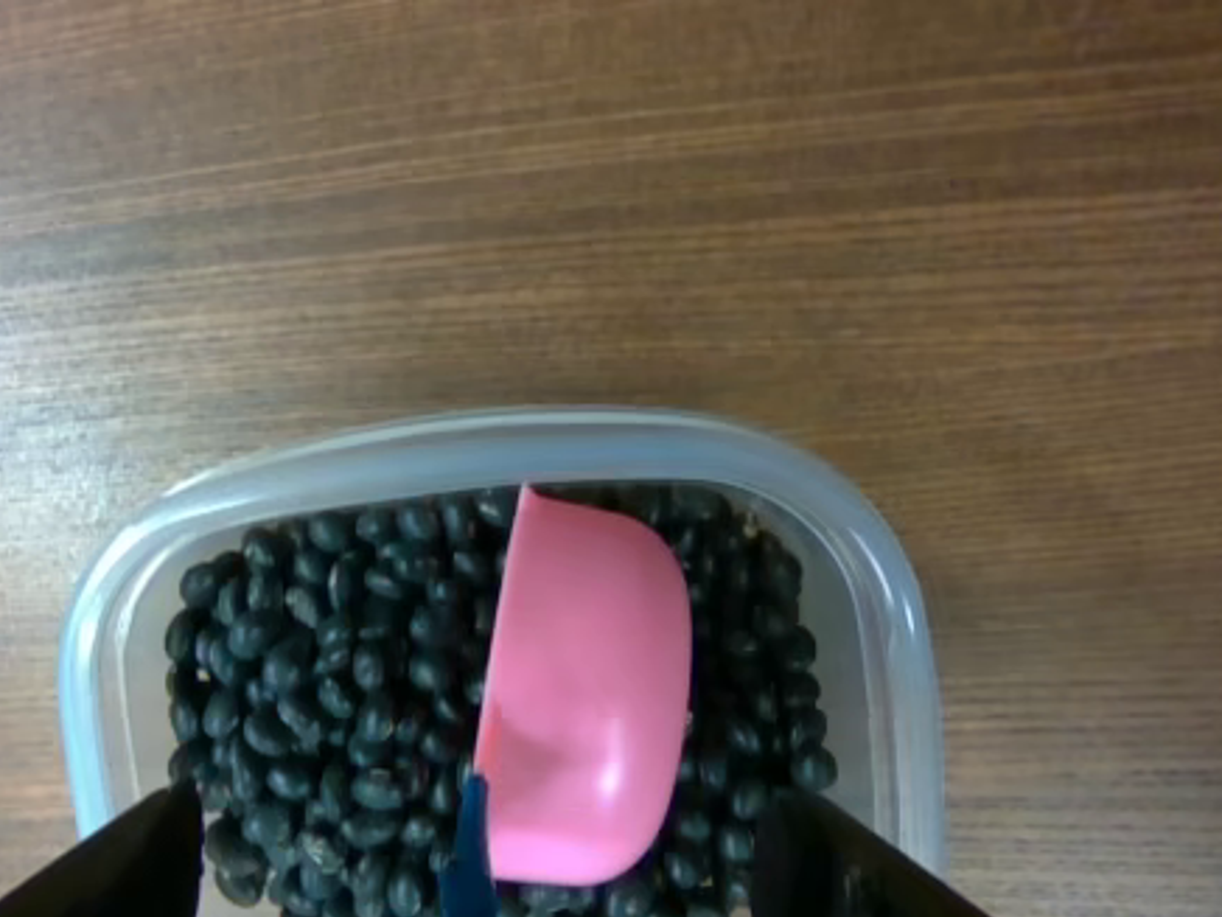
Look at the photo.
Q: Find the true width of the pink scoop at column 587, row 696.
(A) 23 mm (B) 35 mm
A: B
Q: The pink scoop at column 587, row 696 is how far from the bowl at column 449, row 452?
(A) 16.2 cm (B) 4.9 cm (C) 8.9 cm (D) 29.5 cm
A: B
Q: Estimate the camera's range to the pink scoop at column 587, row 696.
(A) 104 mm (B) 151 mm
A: B
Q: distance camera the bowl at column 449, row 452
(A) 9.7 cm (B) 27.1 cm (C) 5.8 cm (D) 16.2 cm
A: D
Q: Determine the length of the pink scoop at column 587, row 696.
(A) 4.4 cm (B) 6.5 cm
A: B
